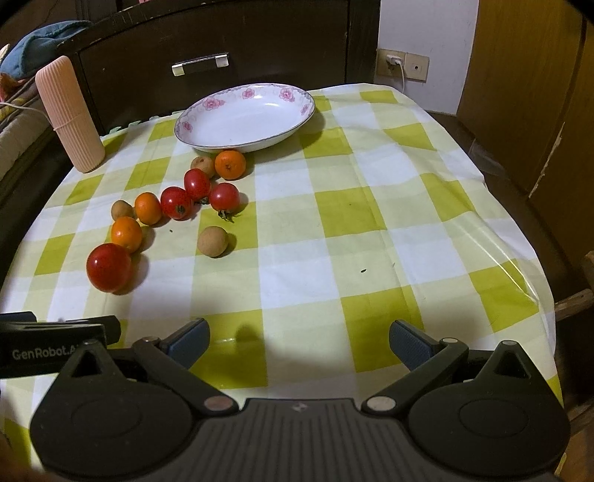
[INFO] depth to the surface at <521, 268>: 18.9 cm
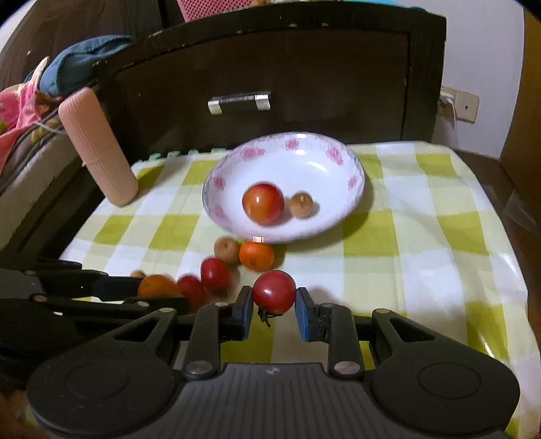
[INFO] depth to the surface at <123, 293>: 16.3 cm
